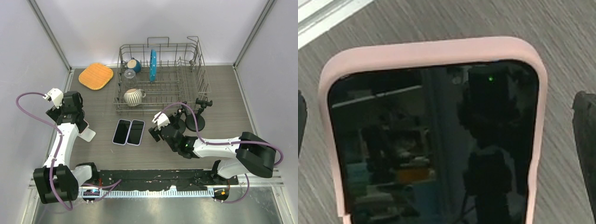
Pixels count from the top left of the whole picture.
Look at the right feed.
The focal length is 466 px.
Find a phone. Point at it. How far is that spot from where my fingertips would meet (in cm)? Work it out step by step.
Where the fingertips would meet: at (437, 106), depth ≈ 14.9 cm
Phone: at (435, 188), depth ≈ 17.0 cm
Forward = object depth - fingertip depth = 17.0 - 14.9 = 2.1 cm
Right of the fingertips ≈ -0.1 cm
Down from the fingertips ≈ 3.3 cm
Distance = √(forward² + right² + down²) = √(2.1² + (-0.1)² + 3.3²) = 3.9 cm
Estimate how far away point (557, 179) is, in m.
0.301
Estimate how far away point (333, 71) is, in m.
0.141
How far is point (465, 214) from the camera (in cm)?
18.0
